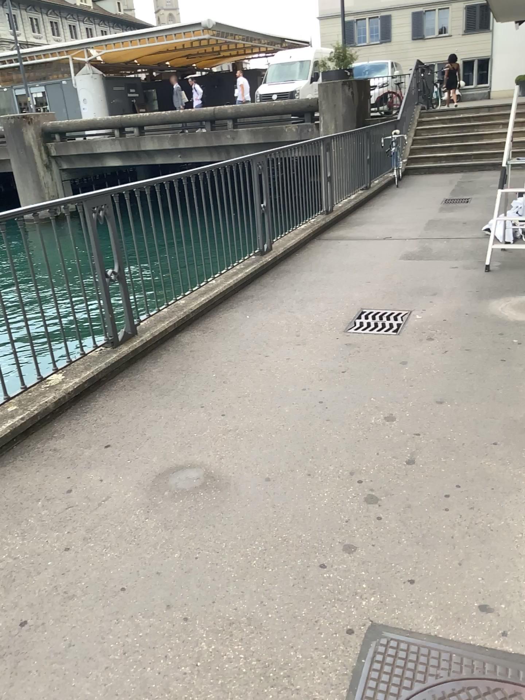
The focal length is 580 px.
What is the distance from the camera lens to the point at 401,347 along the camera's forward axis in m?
3.88

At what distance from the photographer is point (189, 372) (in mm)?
3789

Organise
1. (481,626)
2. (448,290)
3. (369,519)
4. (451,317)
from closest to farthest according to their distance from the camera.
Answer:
(481,626) → (369,519) → (451,317) → (448,290)

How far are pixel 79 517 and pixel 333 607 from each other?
115cm

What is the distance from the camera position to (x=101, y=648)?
1.83 metres

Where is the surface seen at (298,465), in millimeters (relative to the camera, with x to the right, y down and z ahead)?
(169, 564, 2682)

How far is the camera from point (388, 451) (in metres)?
2.72

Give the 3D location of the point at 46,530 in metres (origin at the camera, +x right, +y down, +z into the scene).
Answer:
(-0.88, 0.77, 2.39)

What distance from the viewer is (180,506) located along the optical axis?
246cm

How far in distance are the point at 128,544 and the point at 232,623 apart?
0.59 meters

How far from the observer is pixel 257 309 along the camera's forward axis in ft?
16.1

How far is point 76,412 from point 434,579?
86.4 inches

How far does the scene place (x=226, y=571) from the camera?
6.84ft

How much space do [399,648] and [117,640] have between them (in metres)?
0.88

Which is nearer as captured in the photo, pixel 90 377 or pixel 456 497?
pixel 456 497

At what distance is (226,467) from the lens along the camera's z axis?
8.88 feet

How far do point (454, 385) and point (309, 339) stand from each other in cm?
120

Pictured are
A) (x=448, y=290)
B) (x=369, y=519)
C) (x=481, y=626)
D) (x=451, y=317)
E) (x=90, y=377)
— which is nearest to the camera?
(x=481, y=626)

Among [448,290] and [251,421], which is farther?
[448,290]

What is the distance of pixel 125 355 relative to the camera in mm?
4090

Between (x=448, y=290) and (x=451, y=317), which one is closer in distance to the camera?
(x=451, y=317)

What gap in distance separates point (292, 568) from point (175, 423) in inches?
50.0

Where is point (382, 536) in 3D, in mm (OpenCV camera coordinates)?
(457, 727, 2188)
